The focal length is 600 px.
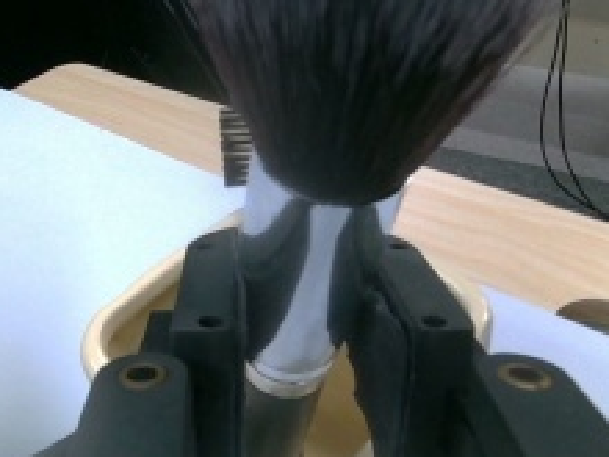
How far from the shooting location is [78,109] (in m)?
0.524

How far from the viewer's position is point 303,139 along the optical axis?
2.87 inches

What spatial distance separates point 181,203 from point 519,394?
318mm

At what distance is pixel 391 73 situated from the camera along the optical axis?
65 millimetres

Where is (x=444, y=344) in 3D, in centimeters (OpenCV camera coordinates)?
(1.7, 1.4, 7.7)

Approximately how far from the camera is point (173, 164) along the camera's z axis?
0.402m

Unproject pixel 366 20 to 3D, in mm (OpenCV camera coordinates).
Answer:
(6, -21, 61)

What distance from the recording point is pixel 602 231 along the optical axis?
0.358 m

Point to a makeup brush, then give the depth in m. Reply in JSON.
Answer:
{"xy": [364, 37], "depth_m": 0.063}

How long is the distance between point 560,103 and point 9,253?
1.378 meters

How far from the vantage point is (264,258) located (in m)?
0.089

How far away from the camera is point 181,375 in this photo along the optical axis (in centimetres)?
6.9

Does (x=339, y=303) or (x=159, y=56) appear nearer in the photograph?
(x=339, y=303)

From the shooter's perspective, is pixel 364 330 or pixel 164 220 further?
pixel 164 220

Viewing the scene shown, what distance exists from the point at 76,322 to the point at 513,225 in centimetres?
25.2

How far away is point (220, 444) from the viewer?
0.078 meters

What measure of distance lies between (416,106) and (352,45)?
0.011m

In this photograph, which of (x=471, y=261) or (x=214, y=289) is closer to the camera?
(x=214, y=289)
